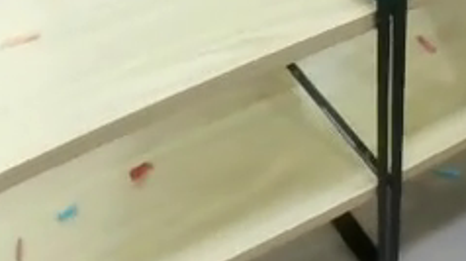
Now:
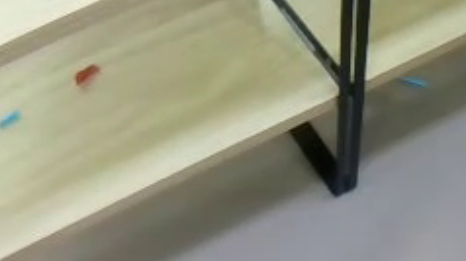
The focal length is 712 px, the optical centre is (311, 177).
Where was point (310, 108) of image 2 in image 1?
[351, 199]
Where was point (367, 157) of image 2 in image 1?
[406, 245]
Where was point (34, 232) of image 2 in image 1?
out of view
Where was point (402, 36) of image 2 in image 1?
[436, 128]
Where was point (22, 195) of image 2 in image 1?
out of view
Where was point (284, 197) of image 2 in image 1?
out of view
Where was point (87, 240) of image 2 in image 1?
out of view
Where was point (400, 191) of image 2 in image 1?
out of view
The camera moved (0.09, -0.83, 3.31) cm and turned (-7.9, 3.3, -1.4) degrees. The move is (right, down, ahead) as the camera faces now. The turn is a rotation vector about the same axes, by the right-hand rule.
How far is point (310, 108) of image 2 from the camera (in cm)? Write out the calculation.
Same point in image 1: (351, 199)
Lens distortion: small
Corrected for the turn = (351, 199) rotated by (7.9, -3.3, 1.4) degrees = (311, 101)
Parallax in y = 101 - 108 = -7 px, too small to triangulate
Depth by eye: about 54.0 cm
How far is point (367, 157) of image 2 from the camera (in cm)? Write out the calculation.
Same point in image 1: (406, 245)
Lens distortion: small
Corrected for the turn = (406, 245) rotated by (7.9, -3.3, 1.4) degrees = (364, 148)
Parallax in y = 148 - 157 = -9 px, too small to triangulate
Depth by eye: about 70.1 cm
